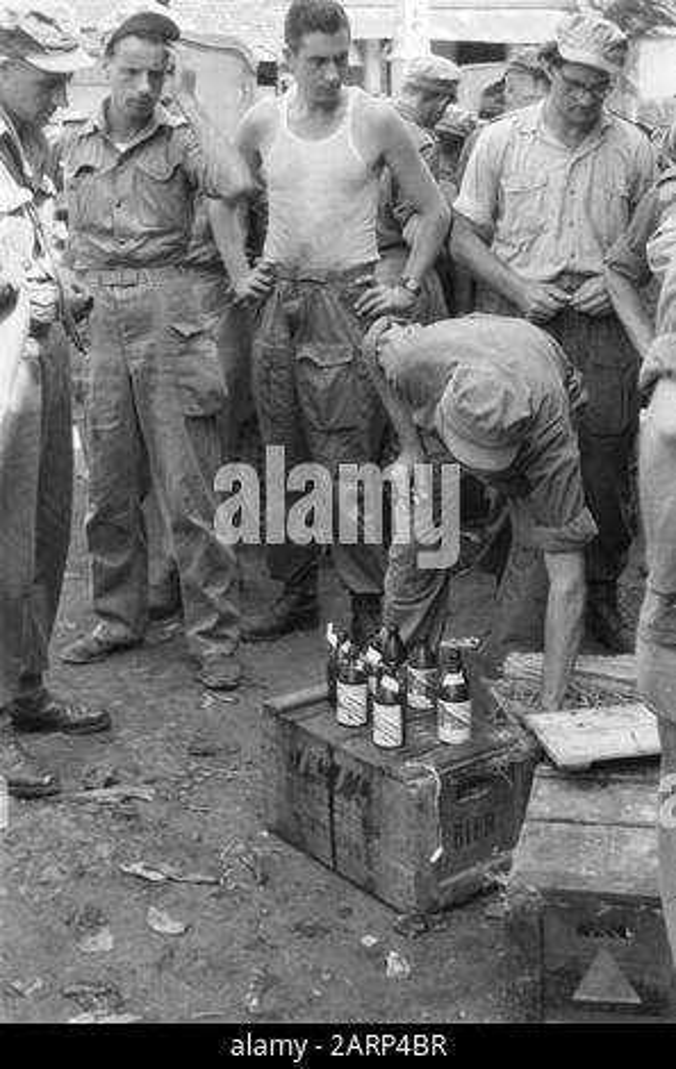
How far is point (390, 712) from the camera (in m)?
4.457
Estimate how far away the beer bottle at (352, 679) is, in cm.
461.3
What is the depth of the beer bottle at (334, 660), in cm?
482.4
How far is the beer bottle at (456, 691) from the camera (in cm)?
448.8
